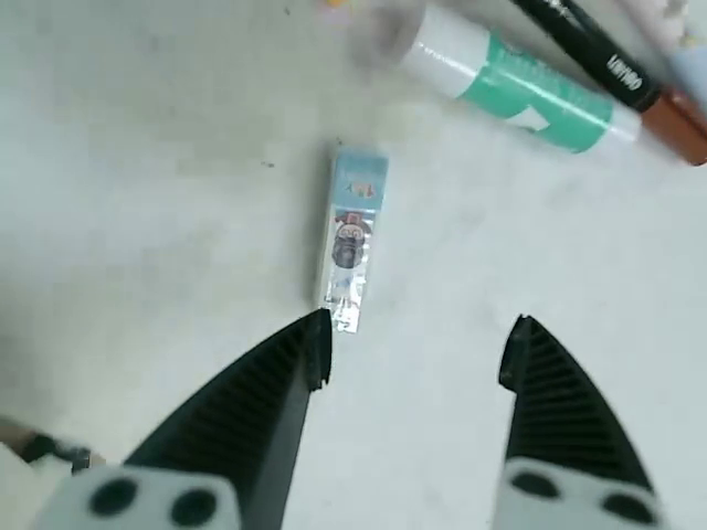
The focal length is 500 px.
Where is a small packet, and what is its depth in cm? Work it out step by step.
Pixel: (359, 171)
Edge pixels: (325, 236), (371, 243)
Size in the image = sqrt((371 - 325)^2 + (243 - 236)^2) = 47 px
Real size ≈ 1.5 cm
Distance = focal length * real size / size in the image = 500 * 1.5 / 47 = 16.0 cm
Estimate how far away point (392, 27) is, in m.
0.151
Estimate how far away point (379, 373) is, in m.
0.190
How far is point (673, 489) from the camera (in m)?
0.255
